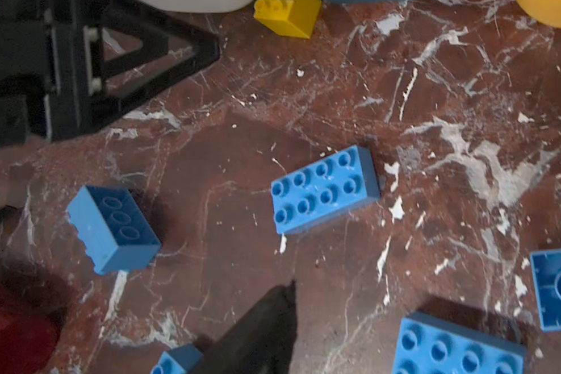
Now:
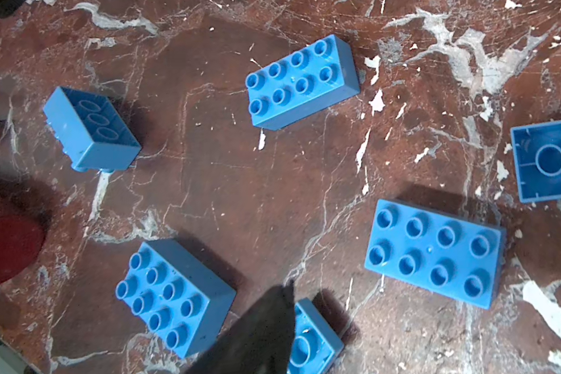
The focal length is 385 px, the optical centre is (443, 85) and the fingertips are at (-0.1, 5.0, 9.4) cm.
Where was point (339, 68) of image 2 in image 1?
[362, 180]
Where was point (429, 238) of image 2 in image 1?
[453, 362]
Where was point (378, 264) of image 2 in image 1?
out of view
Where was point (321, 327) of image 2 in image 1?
out of view
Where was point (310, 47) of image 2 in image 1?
[334, 157]
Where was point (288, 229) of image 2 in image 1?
[309, 338]
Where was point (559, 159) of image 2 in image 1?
out of view
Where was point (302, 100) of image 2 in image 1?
[326, 210]
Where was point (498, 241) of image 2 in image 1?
[520, 367]
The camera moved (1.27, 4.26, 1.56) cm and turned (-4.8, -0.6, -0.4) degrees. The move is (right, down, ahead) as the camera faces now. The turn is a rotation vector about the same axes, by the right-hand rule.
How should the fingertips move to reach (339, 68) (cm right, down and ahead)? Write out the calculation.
Same point in image 1: (362, 180)
Lens distortion: small, but non-square pixels can throw off triangulation
Estimated depth ≈ 22.0 cm
Right of the camera = (x − centre x) × depth / focal length = (339 − 443) × 22.0 / 385 = -5.9 cm
Down from the camera = (y − centre y) × depth / focal length = (68 − 85) × 22.0 / 385 = -1.0 cm
From the fingertips = (right, down, depth) − fingertips = (-5.9, -1.0, 22.0) − (-0.1, 5.0, 9.4) = (-5.8, -6.0, 12.6) cm
Is that point where the fingertips would close? no
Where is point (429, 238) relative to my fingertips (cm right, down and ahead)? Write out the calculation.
Same point in image 1: (453, 362)
Lens distortion: small, but non-square pixels can throw off triangulation
Estimated depth ≈ 18.2 cm
Right of the camera ≈ -0.7 cm
Down from the camera ≈ 6.8 cm
From the fingertips = (right, down, depth) − fingertips = (-0.7, 6.8, 18.2) − (-0.1, 5.0, 9.4) = (-0.6, 1.8, 8.8) cm
Is that point where the fingertips would close? no
